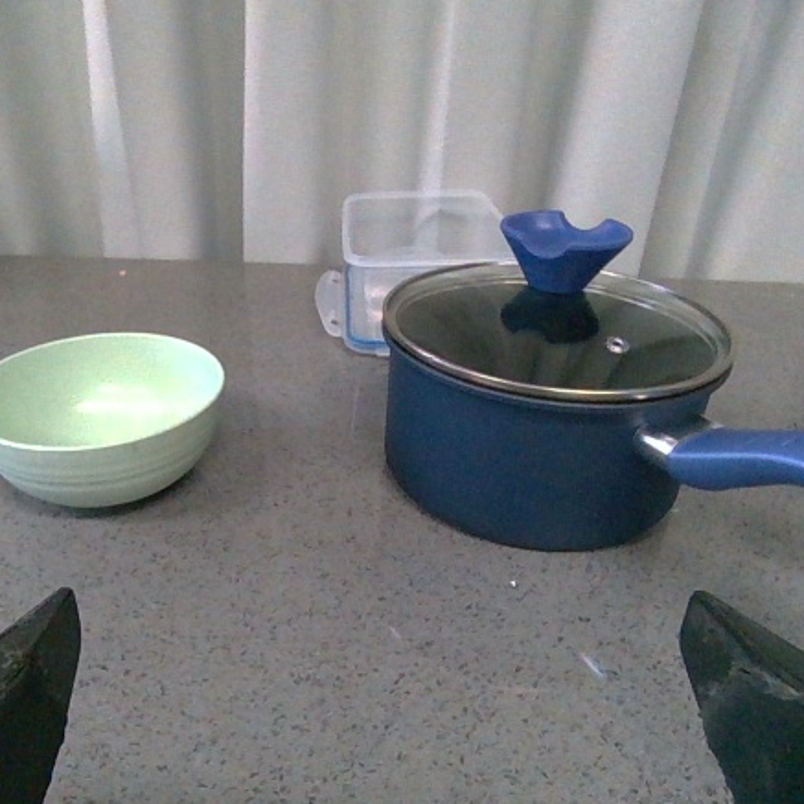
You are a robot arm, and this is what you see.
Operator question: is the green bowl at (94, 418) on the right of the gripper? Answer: No.
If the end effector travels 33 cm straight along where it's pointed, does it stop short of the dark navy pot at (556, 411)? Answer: No.
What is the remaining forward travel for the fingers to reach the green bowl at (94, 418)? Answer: Approx. 30.4 cm.
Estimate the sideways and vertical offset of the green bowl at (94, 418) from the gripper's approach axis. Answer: Left by 13.3 cm; down by 13.2 cm.
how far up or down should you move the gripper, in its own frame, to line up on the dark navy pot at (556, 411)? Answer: Down by 6.9 cm.
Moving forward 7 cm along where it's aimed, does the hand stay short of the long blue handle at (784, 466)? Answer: Yes.
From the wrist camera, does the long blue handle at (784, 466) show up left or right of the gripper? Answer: Right.
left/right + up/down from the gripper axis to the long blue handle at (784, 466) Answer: Right by 16.0 cm; down by 6.5 cm.
